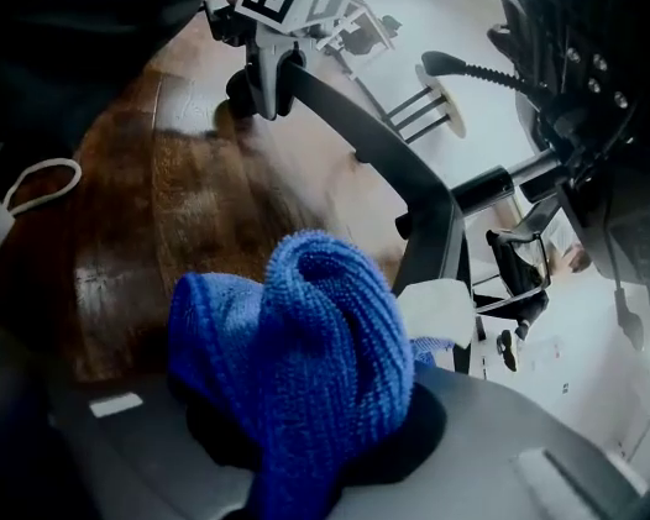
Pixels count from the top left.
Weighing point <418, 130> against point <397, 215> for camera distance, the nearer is point <397, 215>.
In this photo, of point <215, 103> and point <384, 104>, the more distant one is point <384, 104>.
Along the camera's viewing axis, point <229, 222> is 162 mm out.
